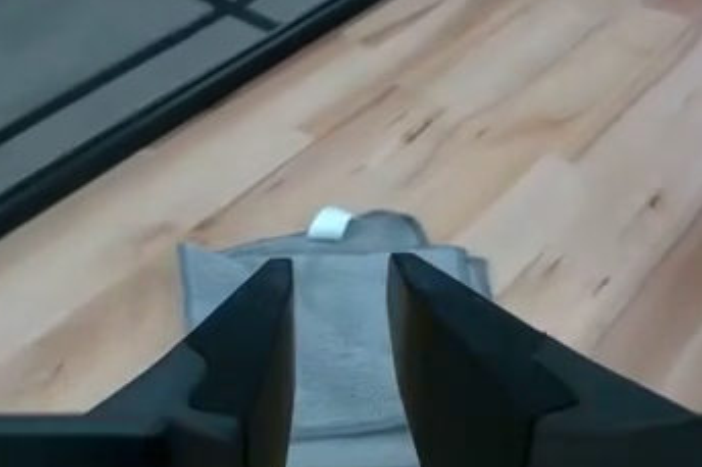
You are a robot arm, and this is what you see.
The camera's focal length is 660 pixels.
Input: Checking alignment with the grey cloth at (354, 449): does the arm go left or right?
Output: right
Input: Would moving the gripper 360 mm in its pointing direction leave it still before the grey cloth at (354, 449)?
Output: No.
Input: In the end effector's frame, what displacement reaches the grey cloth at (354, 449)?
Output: 25 mm right; 169 mm down; 145 mm forward.
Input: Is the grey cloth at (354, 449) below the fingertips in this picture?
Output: Yes.
